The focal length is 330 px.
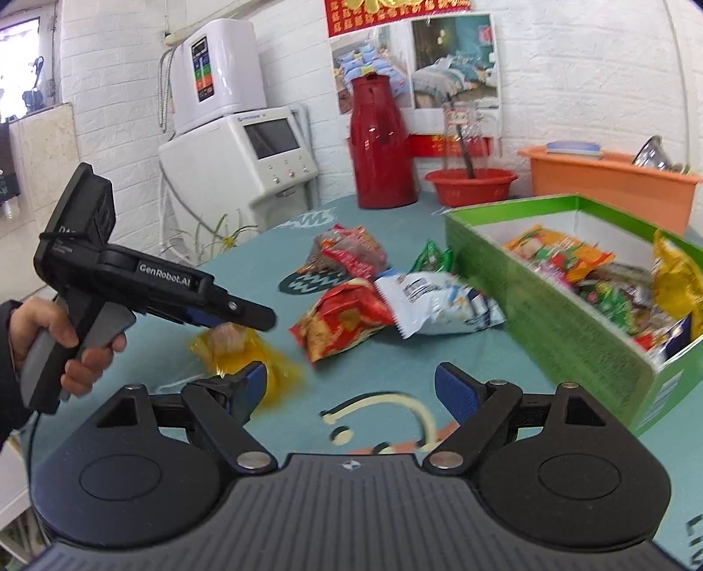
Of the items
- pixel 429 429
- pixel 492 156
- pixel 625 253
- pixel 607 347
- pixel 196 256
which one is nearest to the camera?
pixel 607 347

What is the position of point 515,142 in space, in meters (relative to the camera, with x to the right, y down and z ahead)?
(0.341, -0.305, 0.584)

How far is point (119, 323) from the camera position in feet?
0.629

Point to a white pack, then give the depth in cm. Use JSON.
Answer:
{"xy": [435, 303], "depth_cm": 24.0}

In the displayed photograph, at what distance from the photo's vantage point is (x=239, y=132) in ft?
2.170

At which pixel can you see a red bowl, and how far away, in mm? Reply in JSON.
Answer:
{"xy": [470, 187], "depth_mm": 526}

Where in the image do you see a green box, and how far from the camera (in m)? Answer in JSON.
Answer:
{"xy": [571, 325], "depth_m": 0.161}

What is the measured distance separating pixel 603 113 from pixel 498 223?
44.5cm

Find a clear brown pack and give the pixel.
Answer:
[347,251]

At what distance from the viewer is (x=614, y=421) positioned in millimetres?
58

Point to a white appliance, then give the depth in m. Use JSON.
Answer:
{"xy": [246, 149], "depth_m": 0.673}

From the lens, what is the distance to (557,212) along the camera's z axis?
354 millimetres

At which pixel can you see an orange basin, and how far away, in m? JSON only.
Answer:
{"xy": [611, 185], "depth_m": 0.323}

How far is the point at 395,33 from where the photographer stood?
1.858ft

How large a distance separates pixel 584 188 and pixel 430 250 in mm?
257

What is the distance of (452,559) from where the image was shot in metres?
0.032

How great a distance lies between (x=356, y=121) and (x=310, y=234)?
27.1cm

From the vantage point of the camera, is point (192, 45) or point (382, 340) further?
point (192, 45)

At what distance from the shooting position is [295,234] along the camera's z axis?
1.956ft

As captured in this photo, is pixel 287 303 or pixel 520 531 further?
pixel 287 303

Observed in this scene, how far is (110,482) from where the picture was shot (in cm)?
3.9

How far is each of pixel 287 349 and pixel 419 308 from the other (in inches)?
4.76

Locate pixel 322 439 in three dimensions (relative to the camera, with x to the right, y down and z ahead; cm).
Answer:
(-2.0, 9.5, 18.8)
